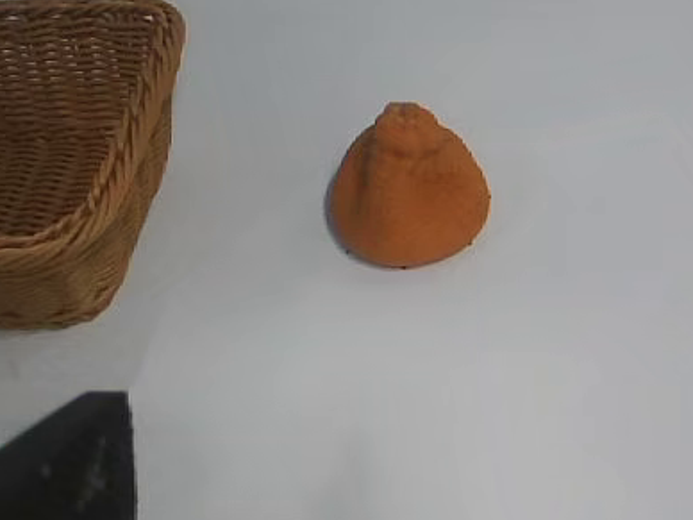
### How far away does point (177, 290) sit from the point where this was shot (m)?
0.478 m

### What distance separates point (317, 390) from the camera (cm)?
42.5 cm

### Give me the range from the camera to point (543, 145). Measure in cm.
52.5 cm

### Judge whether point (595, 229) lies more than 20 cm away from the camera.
yes

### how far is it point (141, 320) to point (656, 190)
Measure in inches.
11.0 in

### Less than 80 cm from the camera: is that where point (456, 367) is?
yes

